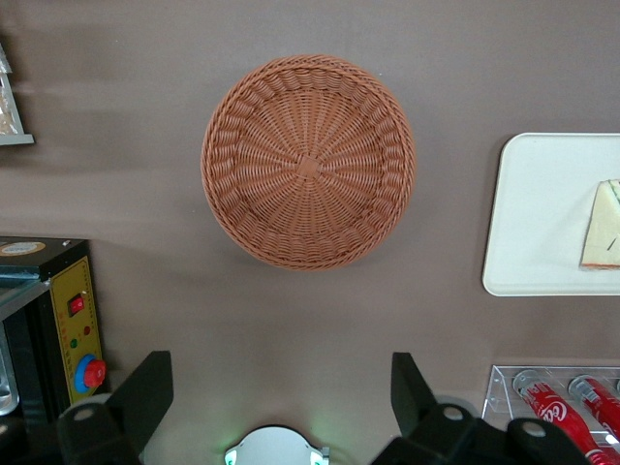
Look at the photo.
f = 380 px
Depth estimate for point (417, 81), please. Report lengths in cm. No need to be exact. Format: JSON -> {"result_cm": 53}
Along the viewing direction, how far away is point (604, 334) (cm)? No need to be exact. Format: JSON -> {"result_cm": 67}
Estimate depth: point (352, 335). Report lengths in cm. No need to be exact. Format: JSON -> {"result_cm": 66}
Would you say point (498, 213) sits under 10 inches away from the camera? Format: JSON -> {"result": false}
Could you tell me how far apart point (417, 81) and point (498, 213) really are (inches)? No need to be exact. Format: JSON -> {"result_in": 10}
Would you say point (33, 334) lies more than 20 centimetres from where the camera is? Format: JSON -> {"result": true}
